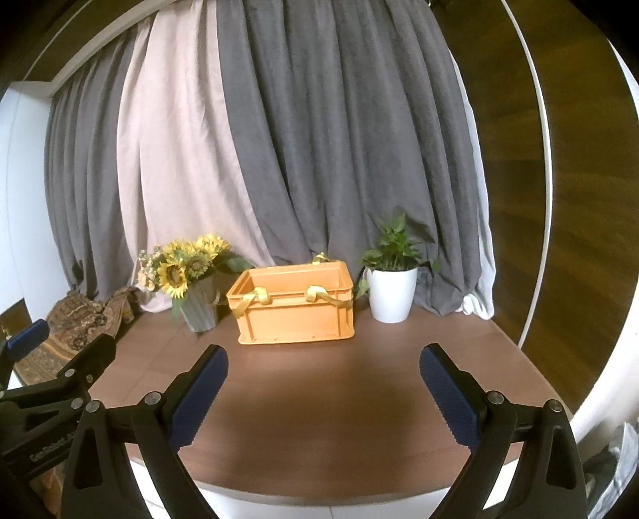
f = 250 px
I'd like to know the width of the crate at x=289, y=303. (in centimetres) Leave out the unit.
27.8
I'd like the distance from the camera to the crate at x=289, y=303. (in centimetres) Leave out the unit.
54.4
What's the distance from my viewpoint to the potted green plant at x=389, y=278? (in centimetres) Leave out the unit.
57.6
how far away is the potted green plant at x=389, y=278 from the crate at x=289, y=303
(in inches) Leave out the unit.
9.5
